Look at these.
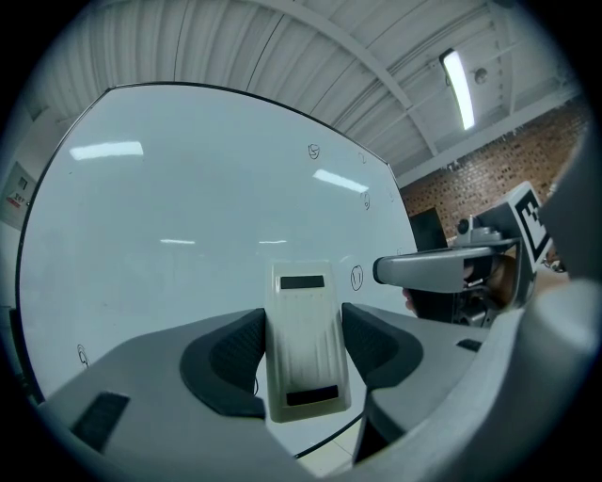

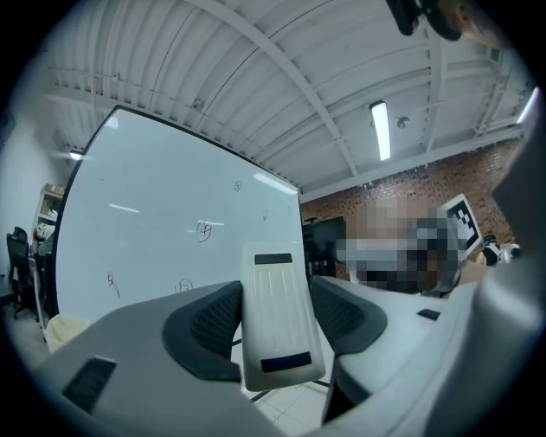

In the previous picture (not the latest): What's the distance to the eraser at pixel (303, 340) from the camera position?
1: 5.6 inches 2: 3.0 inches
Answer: 2
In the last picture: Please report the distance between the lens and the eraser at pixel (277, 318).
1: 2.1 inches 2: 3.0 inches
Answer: 2
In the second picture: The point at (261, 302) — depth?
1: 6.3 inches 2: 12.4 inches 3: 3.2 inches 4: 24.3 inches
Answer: 3
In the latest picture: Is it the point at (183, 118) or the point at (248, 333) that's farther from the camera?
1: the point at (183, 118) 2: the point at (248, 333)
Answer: 1
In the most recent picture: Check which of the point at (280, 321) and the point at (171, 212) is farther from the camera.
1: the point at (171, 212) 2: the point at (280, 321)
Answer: 1
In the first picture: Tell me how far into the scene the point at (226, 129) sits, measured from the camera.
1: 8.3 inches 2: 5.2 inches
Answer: 1
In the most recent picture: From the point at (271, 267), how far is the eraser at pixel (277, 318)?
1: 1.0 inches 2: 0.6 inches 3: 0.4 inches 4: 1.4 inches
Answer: 4
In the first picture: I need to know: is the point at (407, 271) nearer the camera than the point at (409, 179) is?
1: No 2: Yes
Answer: 2
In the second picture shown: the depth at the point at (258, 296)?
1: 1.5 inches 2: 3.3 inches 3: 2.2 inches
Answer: 2
